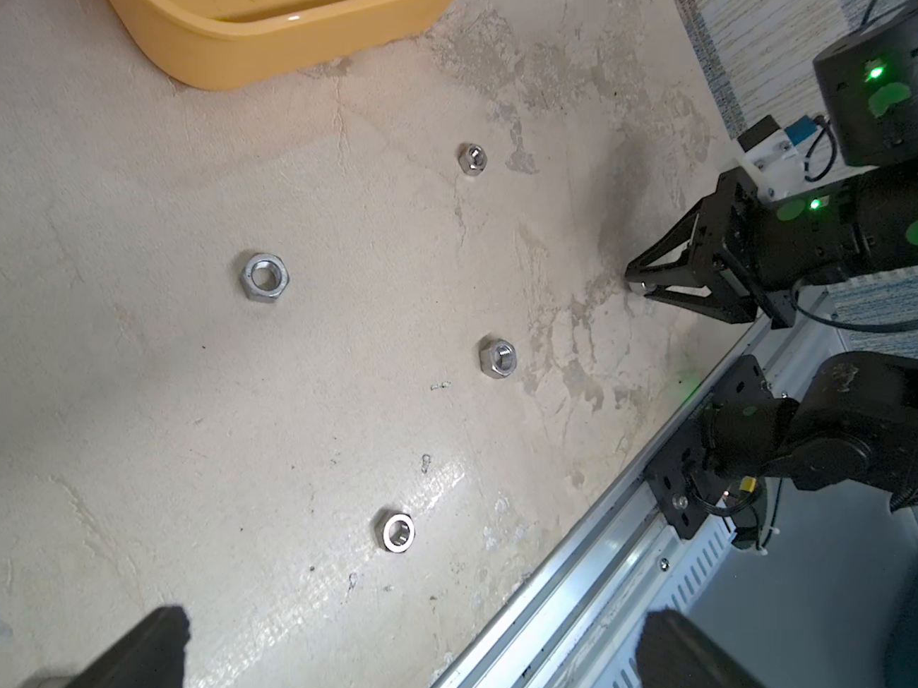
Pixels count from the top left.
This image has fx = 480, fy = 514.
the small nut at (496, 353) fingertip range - 10 in
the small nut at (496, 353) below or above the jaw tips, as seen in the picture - above
